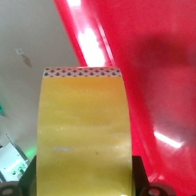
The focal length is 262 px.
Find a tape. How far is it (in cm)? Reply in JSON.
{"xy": [83, 135], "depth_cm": 13.4}
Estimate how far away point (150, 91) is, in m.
0.266
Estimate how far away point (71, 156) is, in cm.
13.1
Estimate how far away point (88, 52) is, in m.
0.273
